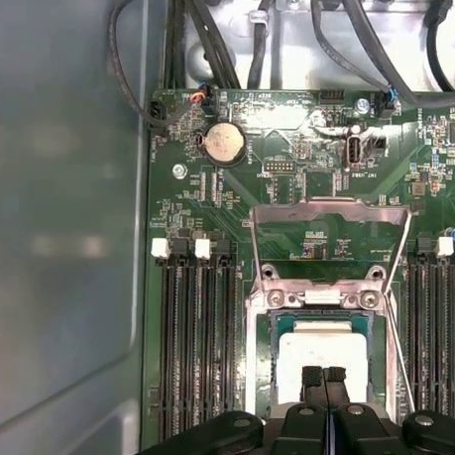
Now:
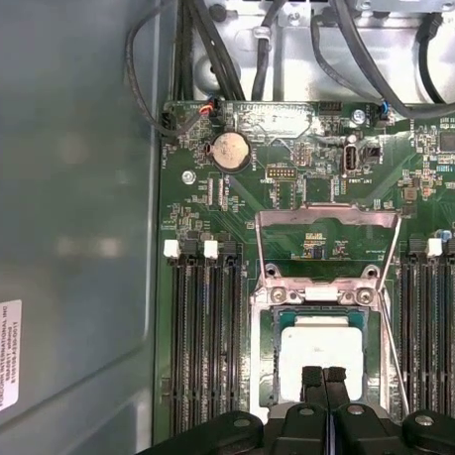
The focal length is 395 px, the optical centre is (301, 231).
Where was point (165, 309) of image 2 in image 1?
[153, 314]
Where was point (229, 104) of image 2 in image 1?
[223, 93]
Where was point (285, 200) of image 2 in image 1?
[284, 196]
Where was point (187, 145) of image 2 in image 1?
[178, 136]
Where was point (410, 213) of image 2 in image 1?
[418, 210]
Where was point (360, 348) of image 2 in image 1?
[364, 355]
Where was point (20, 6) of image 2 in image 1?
out of view
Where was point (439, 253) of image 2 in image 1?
[450, 252]
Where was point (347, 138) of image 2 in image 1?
[350, 129]
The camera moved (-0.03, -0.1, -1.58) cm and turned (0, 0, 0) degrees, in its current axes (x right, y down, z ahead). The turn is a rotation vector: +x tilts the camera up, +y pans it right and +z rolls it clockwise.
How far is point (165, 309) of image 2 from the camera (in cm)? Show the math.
In image 1: (153, 314)
Lens distortion: small
Corrected for the turn = (153, 314) rotated by (0, 0, 0) degrees = (153, 314)
Parallax in x = 153 - 165 = -12 px
Pixels from centre = 153 - 301 = -148 px
Depth = (focal length · move right - pixels from centre · move ahead) / parallax = (395 · (-0.03) - (-148) · (-1.58)) / (-12) = (-11.85 - 233.84) / (-12) = -245.69 / (-12) = 20.5 cm
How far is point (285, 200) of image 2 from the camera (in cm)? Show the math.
In image 1: (284, 196)
Lens distortion: small
Corrected for the turn = (284, 196) rotated by (0, 0, 0) degrees = (284, 196)
Parallax in y = 196 - 200 = -4 px, too small to triangulate
Depth ≈ 21.9 cm
